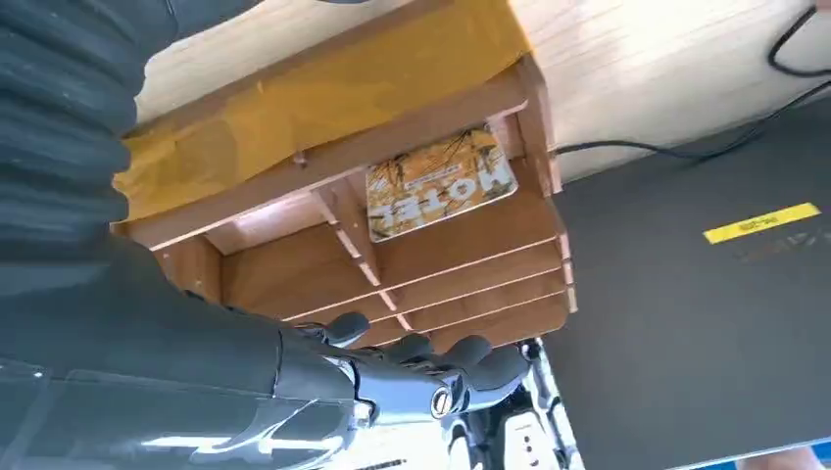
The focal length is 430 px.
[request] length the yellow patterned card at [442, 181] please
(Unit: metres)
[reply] That's around 0.056 metres.
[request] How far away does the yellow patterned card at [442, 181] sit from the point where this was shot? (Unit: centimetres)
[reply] Looks like 15.9 centimetres.
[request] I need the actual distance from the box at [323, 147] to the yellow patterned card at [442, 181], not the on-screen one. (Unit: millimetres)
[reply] The distance is about 59 millimetres.
